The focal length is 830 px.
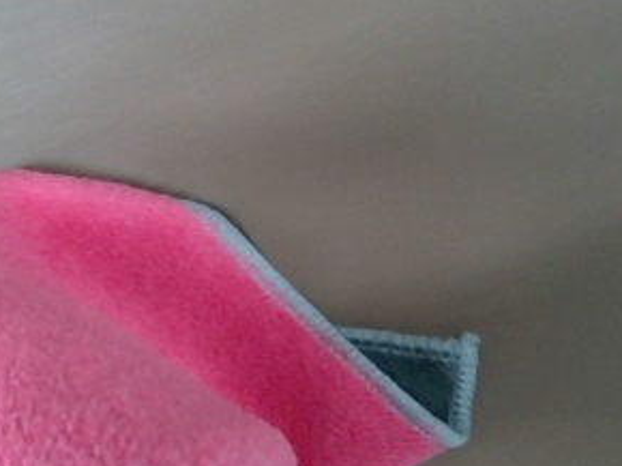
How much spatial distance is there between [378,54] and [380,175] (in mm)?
31

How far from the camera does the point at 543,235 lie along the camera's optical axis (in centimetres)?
23.4

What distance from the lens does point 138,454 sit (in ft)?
0.405

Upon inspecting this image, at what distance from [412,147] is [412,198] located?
0.045 ft

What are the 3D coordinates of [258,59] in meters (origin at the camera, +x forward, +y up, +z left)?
(0.218, 0.045, 0.014)

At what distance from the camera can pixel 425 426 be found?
0.221 metres

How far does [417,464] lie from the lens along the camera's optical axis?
24.2 cm

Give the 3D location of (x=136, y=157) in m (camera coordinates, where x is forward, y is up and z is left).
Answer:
(0.219, 0.020, 0.047)

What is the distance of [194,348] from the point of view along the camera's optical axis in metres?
0.206

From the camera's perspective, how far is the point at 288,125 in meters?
0.222

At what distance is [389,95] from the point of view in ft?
0.732

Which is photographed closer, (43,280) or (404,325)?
(43,280)

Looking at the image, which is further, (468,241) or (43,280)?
(468,241)

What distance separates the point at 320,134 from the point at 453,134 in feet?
0.114

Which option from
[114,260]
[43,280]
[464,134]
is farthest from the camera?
[464,134]

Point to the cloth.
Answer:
(86, 396)

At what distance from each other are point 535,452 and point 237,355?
0.097 metres

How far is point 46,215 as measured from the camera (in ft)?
0.669
